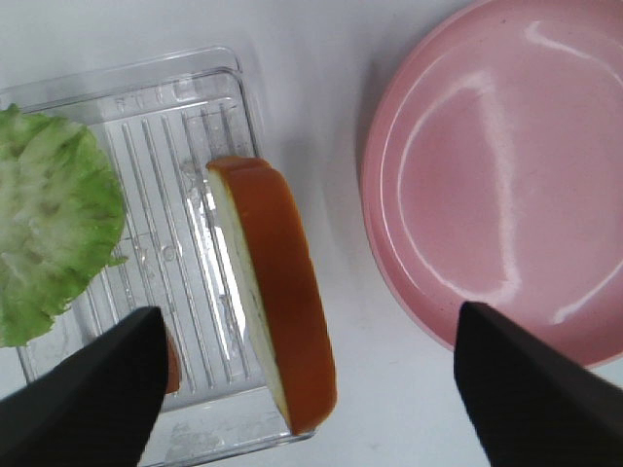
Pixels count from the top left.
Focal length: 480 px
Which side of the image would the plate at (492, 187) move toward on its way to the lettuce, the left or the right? Left.
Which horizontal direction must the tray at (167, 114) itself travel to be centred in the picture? Right.
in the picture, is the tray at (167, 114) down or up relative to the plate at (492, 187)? Up.
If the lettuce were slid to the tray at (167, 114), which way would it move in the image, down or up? Up.
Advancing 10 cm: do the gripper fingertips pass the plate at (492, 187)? No.
